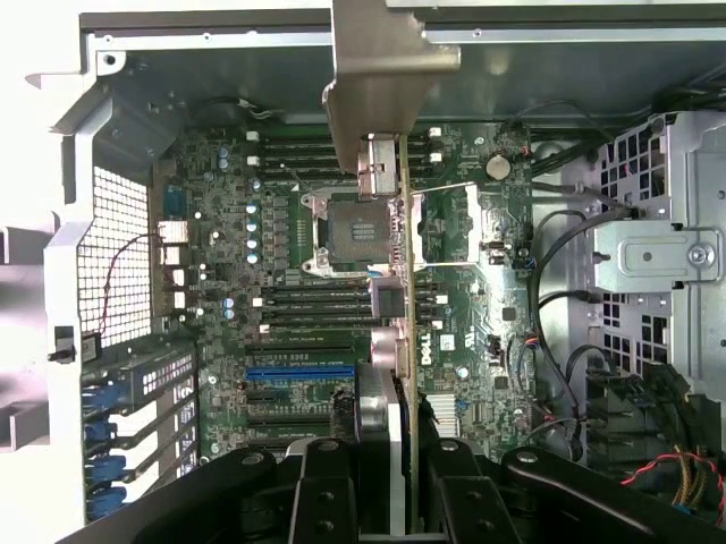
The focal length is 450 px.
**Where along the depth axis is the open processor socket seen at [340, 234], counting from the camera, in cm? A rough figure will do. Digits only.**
37

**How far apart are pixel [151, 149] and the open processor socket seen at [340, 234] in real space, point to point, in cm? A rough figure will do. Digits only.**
15

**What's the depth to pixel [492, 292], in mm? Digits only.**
371

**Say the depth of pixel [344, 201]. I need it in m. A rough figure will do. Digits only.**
0.37

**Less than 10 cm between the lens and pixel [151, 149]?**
no

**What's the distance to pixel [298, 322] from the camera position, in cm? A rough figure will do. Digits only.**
37

